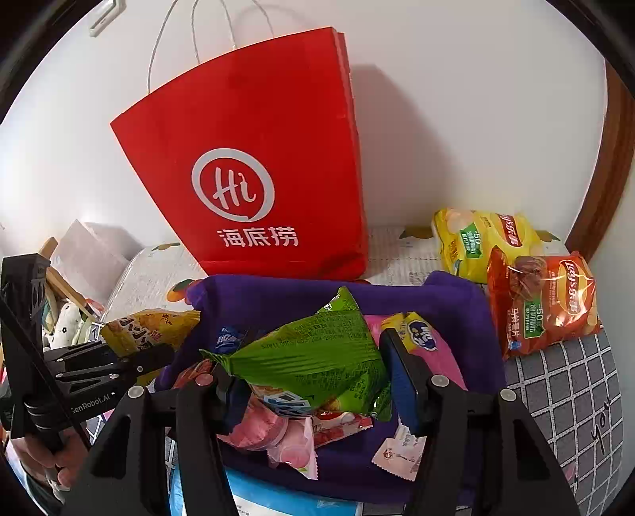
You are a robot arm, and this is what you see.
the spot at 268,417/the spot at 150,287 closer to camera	The spot at 268,417.
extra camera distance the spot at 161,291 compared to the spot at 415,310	11.4 cm.
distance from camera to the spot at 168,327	16.7 cm.
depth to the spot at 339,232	23.3 cm.
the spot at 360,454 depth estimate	17.0 cm.
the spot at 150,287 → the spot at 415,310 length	42.7 cm.
